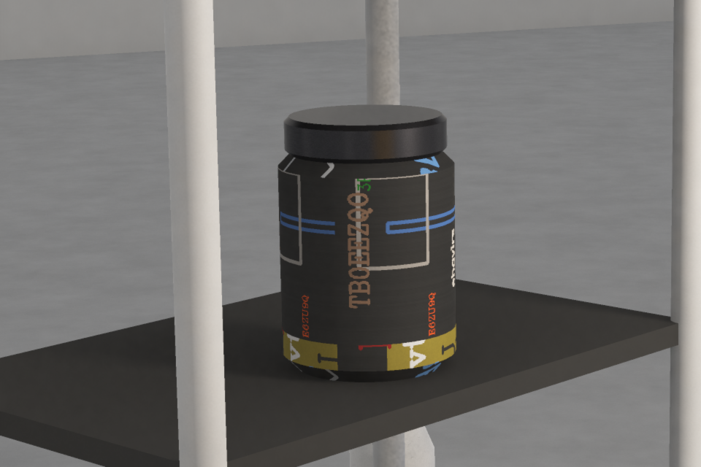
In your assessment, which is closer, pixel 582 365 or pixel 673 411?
pixel 582 365

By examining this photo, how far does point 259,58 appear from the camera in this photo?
3681 mm

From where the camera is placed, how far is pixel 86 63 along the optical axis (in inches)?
143.80

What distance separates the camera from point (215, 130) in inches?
28.02

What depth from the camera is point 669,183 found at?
2.361 m

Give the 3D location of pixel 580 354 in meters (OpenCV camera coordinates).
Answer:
(0.095, 0.050, 0.885)

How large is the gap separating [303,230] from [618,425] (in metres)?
0.634

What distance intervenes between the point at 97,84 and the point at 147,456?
2.644 m

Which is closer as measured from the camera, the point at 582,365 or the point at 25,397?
the point at 25,397

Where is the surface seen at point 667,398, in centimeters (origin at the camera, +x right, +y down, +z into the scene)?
(22.0, 11.5, 149.2)

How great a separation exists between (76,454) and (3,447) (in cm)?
63.5

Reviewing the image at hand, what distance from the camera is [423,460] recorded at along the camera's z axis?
110.5 cm

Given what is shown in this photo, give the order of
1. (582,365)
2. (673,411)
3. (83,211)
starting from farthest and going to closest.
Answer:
1. (83,211)
2. (673,411)
3. (582,365)

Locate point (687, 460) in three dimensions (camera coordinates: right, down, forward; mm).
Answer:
(148, 100, 944)

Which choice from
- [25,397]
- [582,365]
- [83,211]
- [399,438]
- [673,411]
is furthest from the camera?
[83,211]

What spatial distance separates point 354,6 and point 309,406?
3.187 metres

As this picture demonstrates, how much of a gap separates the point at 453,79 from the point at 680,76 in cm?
242.4

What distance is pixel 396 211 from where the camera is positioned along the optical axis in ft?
2.718

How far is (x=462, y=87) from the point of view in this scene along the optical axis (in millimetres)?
3231

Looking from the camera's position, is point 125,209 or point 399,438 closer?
point 399,438

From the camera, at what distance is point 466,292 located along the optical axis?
100.2cm

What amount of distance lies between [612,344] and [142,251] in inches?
46.51

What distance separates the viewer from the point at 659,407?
4.823 feet
